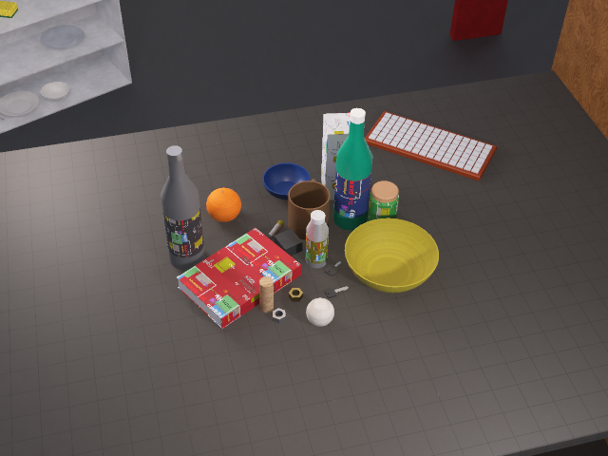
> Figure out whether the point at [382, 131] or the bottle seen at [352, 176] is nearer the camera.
the bottle seen at [352, 176]
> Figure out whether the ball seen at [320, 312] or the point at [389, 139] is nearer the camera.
the ball seen at [320, 312]
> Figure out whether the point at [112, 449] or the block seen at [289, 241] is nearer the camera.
the point at [112, 449]
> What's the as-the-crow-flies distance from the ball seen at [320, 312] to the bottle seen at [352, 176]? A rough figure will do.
approximately 0.3 m
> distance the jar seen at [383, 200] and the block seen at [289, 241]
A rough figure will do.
approximately 0.2 m
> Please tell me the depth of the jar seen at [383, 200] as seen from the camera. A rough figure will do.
approximately 1.9 m
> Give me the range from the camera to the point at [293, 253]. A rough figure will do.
approximately 1.9 m
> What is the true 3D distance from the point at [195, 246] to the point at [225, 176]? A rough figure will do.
approximately 0.3 m
